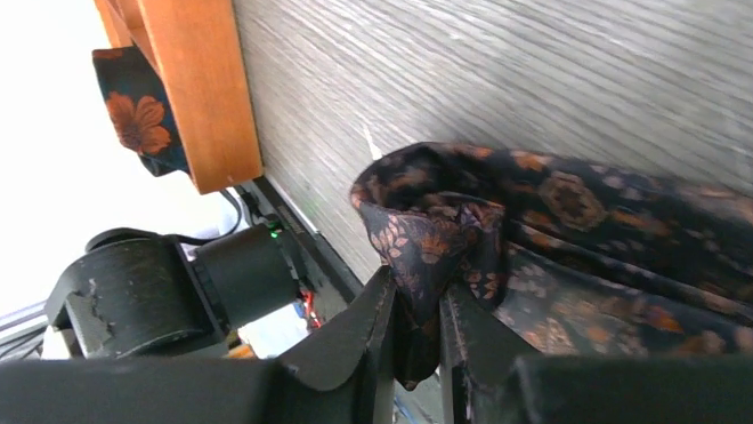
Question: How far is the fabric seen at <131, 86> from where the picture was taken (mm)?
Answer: 303 mm

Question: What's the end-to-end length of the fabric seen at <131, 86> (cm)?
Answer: 8.4 cm

